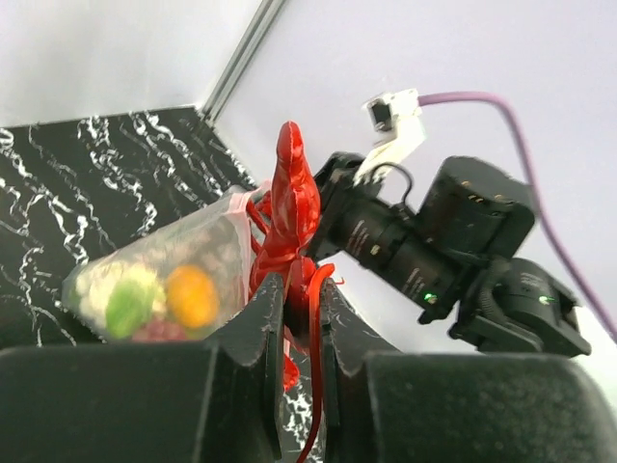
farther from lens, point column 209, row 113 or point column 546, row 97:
point column 209, row 113
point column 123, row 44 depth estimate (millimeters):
576
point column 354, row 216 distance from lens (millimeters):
316
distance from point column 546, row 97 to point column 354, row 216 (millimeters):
436
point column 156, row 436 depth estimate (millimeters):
36
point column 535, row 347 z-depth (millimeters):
260
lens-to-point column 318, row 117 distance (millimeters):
754
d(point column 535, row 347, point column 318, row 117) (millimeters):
602
